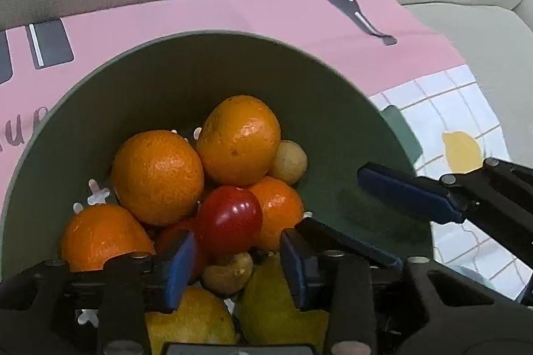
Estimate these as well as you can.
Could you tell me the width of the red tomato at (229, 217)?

Approximately 27 mm.

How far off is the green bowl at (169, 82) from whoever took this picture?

Approximately 162 mm.

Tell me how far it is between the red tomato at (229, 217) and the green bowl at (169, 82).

Approximately 62 mm.

